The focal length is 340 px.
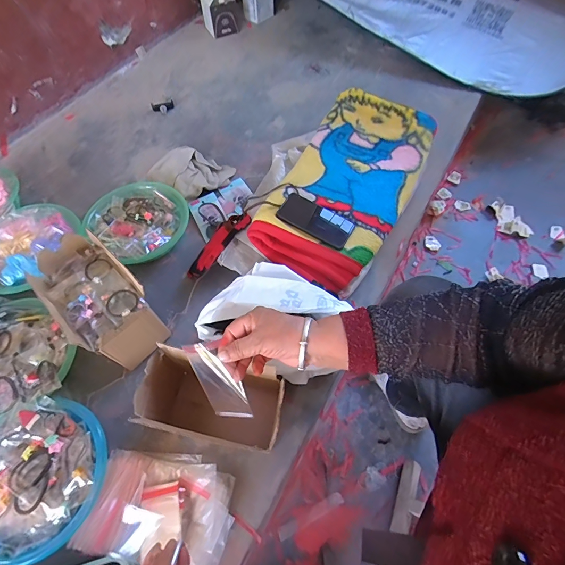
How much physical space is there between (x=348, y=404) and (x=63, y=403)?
1.959ft

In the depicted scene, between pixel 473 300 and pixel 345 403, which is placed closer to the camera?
pixel 473 300

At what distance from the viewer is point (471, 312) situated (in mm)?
352

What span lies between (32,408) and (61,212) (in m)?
0.457

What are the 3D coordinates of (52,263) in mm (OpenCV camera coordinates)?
(-428, -36, 628)

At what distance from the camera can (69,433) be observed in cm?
55.1

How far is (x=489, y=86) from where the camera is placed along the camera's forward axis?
115.5 centimetres

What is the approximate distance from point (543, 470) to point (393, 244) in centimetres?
62.7

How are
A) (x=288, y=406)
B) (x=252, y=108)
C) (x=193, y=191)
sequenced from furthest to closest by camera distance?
(x=252, y=108), (x=193, y=191), (x=288, y=406)

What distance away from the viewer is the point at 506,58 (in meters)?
1.178

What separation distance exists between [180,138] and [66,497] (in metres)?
0.945

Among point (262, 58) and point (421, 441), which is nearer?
point (421, 441)

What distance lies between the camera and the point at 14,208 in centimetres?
81.1

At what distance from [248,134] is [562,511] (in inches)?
42.82

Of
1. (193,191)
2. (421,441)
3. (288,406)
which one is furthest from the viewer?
(193,191)

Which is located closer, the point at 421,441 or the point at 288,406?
the point at 288,406

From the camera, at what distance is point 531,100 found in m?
1.172

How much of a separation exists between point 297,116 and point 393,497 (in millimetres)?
1085

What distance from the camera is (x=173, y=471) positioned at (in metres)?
0.581

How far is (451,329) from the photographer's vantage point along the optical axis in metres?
0.355

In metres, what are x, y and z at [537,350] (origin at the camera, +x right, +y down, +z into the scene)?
(0.217, 0.058, 0.287)

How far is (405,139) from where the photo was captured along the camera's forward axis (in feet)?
2.788

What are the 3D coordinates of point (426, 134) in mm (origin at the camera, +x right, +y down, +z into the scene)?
(367, -375, 855)
